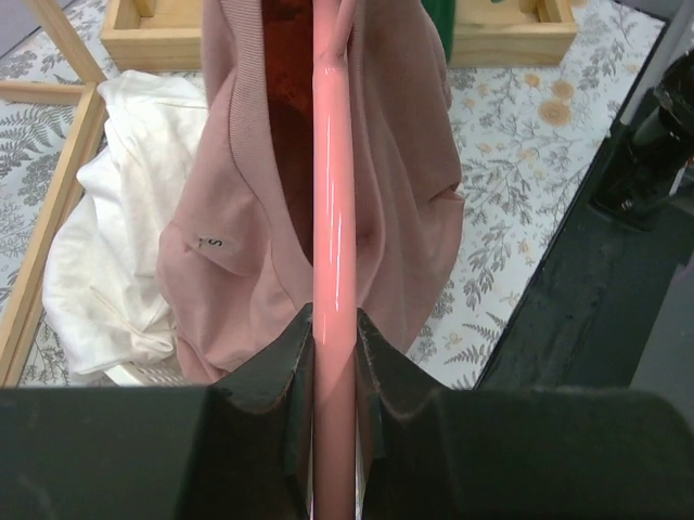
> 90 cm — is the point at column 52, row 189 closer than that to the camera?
yes
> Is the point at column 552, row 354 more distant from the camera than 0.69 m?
no
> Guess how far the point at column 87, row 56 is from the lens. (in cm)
45.5 cm
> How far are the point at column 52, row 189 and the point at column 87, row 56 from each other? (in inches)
5.9 in
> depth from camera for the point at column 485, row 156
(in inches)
19.5 in
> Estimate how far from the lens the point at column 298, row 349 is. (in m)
0.100 m
